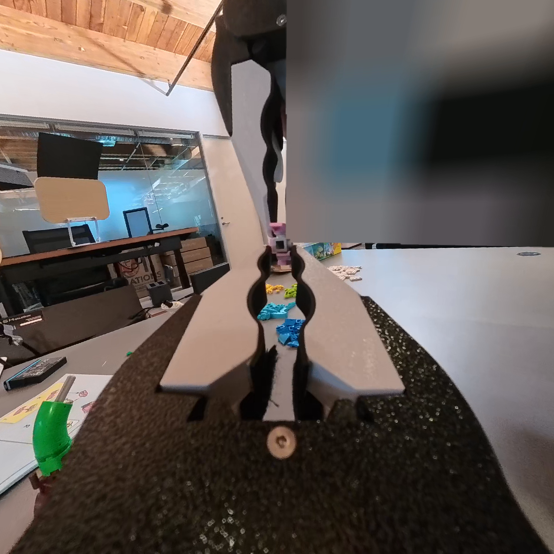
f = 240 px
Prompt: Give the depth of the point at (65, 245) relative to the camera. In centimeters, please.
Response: 216.8 centimeters

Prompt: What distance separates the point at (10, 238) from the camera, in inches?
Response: 105.0 inches

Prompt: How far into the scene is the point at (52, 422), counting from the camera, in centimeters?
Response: 14.7 centimeters

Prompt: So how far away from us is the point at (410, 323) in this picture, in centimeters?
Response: 31.8 centimeters

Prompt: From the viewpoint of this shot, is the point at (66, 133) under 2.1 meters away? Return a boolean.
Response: false

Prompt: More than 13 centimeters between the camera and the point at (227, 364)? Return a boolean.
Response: false

